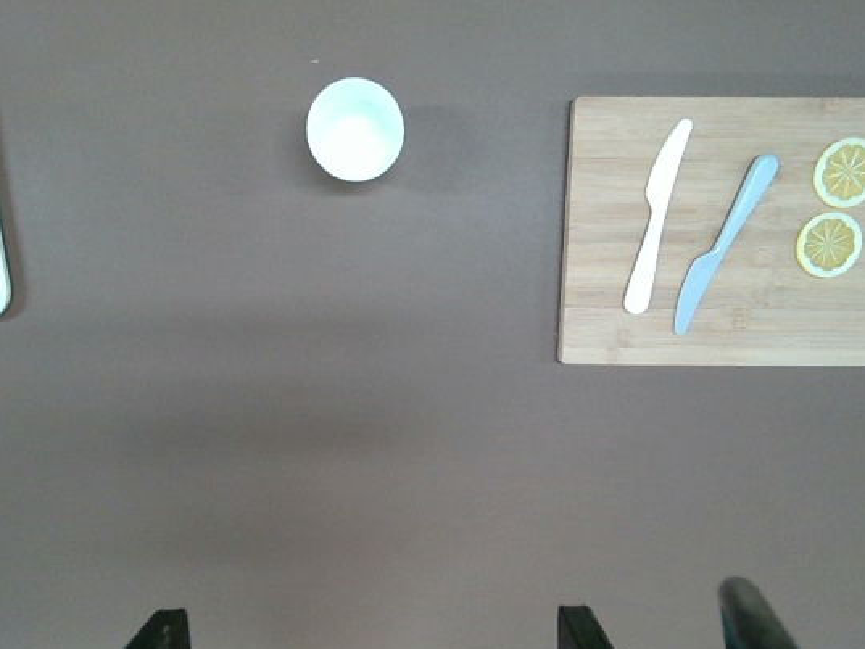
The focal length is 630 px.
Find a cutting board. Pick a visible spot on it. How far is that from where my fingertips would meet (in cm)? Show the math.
Where the fingertips would meet: pixel (373, 616), depth ≈ 16.4 cm
Cutting board: pixel (767, 313), depth ≈ 58.5 cm
Forward = object depth - fingertip depth = 58.5 - 16.4 = 42.1 cm
Right of the fingertips ≈ 34.4 cm
Down from the fingertips ≈ -13.1 cm
Distance = √(forward² + right² + down²) = √(42.1² + 34.4² + (-13.1)²) = 55.9 cm
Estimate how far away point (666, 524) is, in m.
0.644
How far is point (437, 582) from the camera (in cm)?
66.0
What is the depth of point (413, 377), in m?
0.612
